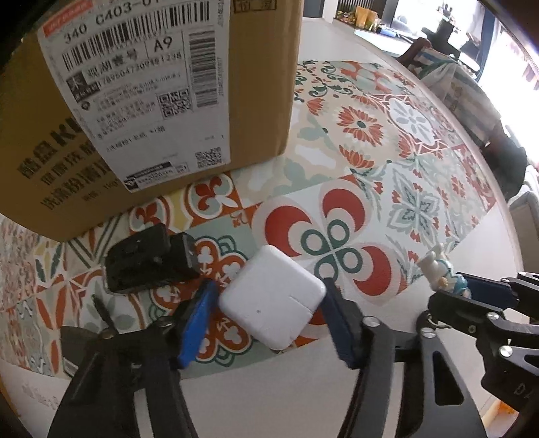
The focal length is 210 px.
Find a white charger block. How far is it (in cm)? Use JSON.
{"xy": [274, 297], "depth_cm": 9.7}
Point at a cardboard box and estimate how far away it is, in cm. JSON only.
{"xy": [261, 57], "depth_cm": 6.8}
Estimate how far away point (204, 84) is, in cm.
7.3
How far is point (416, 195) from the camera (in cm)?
15.0
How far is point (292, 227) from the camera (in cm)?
13.9
